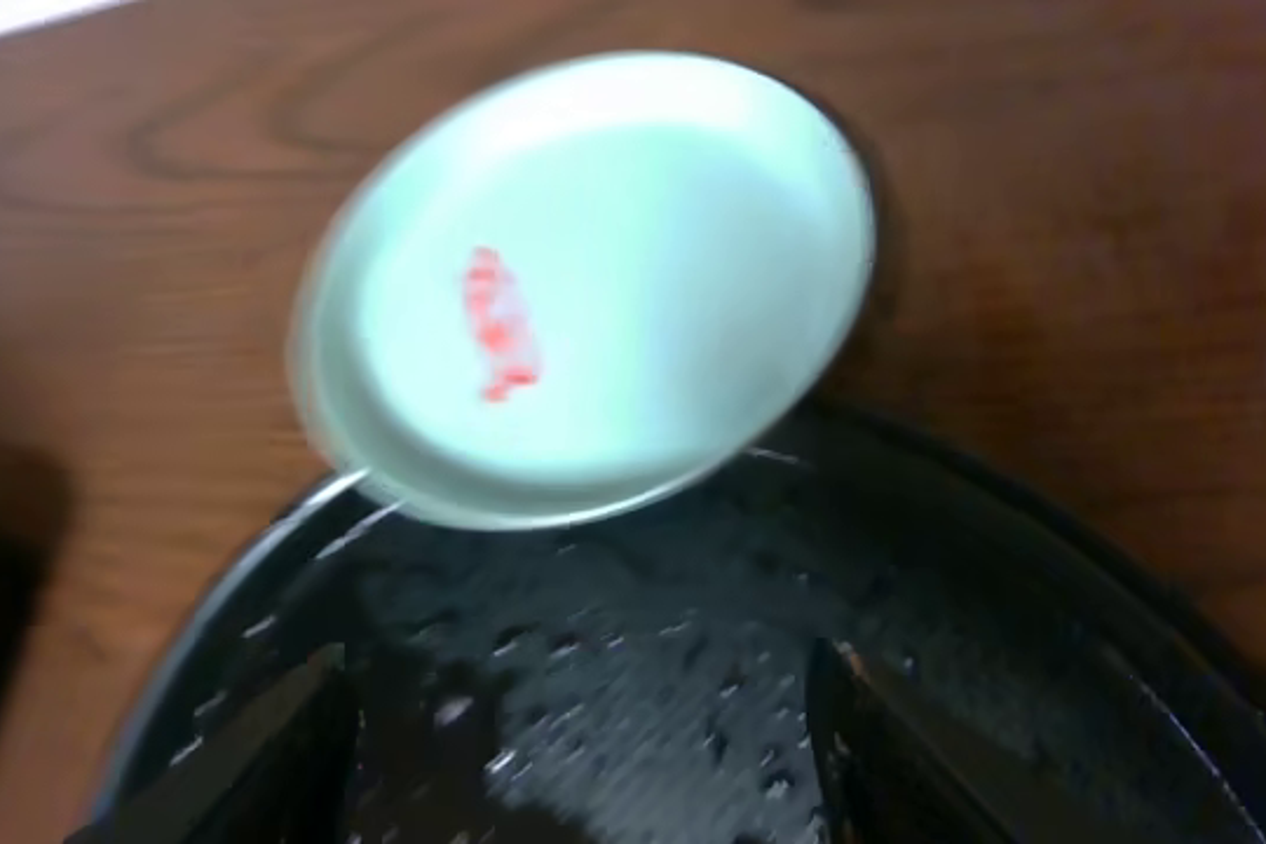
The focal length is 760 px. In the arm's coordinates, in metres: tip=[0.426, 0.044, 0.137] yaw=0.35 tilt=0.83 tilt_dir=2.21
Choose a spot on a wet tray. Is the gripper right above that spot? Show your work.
Wet tray: pixel (711, 681)
Spot straight below the gripper: (709, 703)
Offset right in the picture ≈ 0.001 m
Offset up in the picture ≈ 0.006 m
Picture right, in the arm's axes = (cos(yaw), sin(yaw)) = (cos(0.35), sin(0.35)) = (0.939, 0.343)
Picture up, in the arm's axes = (-sin(yaw), cos(yaw)) = (-0.343, 0.939)
Move = offset right × picture right + offset up × picture up = 0.001 × (0.939, 0.343) + 0.006 × (-0.343, 0.939) = (-0.001, 0.006) m
Target = tip + move = (0.426, 0.044) + (-0.001, 0.006) = (0.425, 0.050) m
Distance to move = √((-0.001)² + 0.006²) = 0.006 m
Lined up (within 0.02 m)? 0.006 < 0.02, so yes
